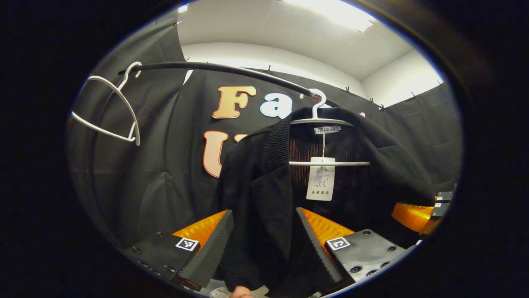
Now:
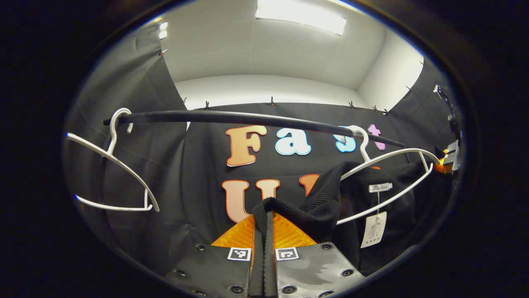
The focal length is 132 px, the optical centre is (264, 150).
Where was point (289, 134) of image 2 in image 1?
[276, 99]
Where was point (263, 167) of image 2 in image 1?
[244, 123]
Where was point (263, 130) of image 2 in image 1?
[252, 91]
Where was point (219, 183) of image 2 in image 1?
[202, 133]
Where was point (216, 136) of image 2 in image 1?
[208, 92]
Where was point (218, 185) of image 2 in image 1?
[200, 135]
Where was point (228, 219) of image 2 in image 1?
[203, 169]
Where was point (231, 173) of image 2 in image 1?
[215, 124]
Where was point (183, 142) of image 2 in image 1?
[177, 95]
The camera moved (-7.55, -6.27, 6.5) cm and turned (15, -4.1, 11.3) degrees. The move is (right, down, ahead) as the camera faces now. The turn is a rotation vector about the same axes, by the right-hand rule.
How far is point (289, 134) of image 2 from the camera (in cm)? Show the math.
Same point in image 1: (276, 99)
Lens distortion: too large to triangulate
Estimated depth ≈ 85.3 cm
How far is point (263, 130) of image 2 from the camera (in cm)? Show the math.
Same point in image 1: (252, 91)
Lens distortion: too large to triangulate
Estimated depth ≈ 88.1 cm
